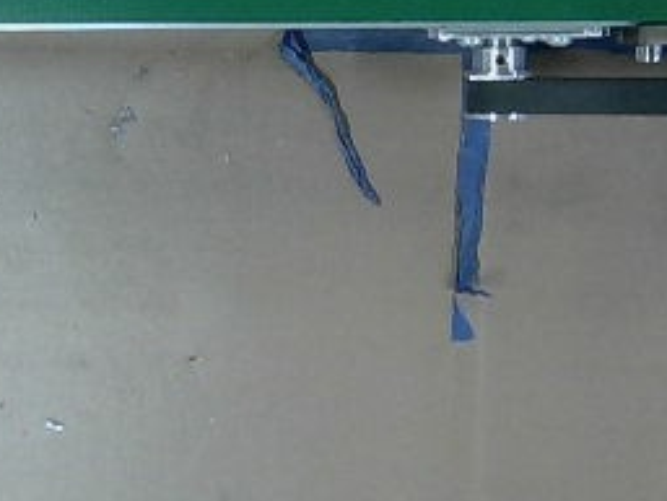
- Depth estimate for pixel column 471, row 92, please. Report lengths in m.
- approximately 0.361m
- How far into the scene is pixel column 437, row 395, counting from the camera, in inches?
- approximately 16.4in
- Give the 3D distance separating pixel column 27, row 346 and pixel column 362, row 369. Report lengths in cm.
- approximately 11.5cm
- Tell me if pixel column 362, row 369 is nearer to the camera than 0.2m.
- no
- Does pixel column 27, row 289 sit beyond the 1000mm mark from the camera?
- no
